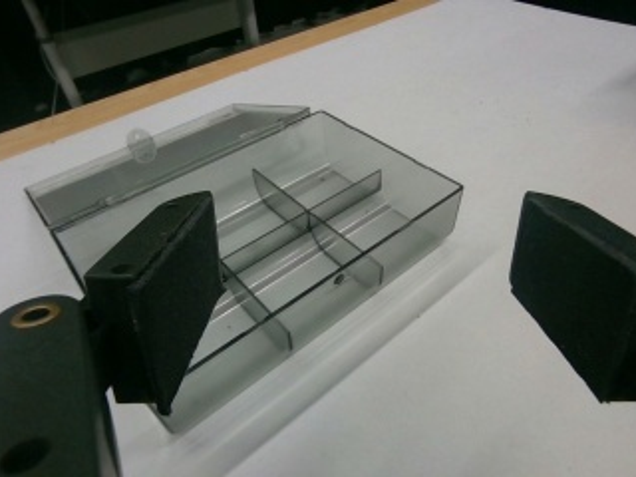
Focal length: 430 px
the box at <313, 229> z distance from camera = 26 cm.
lens-to-surface at <213, 346> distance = 22 cm.
distant one of the surface at <601, 330>, the surface at <313, 297> = The surface at <313, 297>.
depth reading for the surface at <543, 374> = 20 cm.
